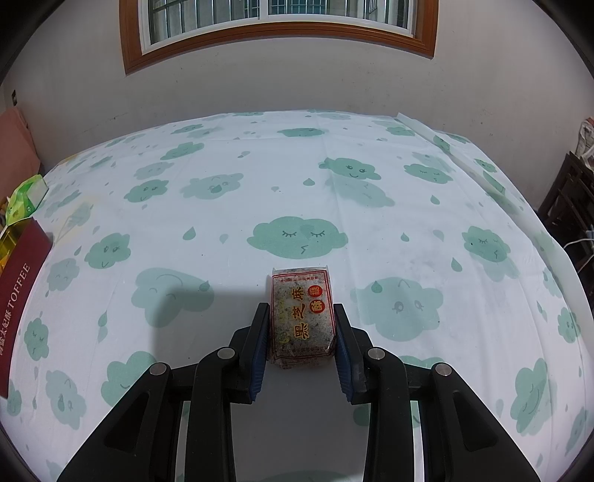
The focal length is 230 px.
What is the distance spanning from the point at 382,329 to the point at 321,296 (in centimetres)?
4.8

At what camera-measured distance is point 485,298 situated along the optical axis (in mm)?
131

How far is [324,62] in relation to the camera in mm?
725

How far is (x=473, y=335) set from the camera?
0.372ft

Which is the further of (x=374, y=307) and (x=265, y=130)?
(x=265, y=130)

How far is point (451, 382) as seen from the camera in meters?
0.053

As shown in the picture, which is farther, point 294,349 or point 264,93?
point 264,93

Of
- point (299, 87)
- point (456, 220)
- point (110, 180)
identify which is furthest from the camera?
point (299, 87)

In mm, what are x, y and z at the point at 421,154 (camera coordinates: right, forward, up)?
(183, 282, 144)

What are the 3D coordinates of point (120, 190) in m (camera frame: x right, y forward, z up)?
(-0.234, 0.226, 0.081)

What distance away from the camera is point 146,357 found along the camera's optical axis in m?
0.106

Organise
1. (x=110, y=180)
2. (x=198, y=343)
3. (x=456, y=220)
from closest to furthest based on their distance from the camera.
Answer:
(x=198, y=343) < (x=456, y=220) < (x=110, y=180)

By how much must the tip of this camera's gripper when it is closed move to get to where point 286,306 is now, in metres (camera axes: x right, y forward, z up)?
(-0.007, -0.023, 0.010)

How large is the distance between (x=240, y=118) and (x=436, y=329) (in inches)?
17.01

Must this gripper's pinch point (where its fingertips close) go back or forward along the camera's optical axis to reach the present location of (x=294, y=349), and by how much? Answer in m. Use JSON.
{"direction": "back", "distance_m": 0.038}

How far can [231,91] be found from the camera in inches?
33.00

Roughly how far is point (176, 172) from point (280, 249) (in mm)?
181

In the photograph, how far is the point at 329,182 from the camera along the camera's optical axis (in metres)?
0.217

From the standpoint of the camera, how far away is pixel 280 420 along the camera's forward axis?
9.0 cm

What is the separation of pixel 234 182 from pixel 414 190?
188 mm

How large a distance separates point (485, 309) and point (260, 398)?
0.543ft

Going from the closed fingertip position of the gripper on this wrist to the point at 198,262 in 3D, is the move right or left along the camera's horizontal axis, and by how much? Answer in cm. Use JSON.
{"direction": "left", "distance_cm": 7.2}

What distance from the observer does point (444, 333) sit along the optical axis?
0.117m

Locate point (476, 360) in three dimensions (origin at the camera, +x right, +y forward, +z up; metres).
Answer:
(0.116, 0.102, -0.071)

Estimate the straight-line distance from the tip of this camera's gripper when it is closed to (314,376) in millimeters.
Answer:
38

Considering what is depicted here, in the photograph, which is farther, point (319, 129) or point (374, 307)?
point (319, 129)

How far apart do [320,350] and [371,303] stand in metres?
0.057
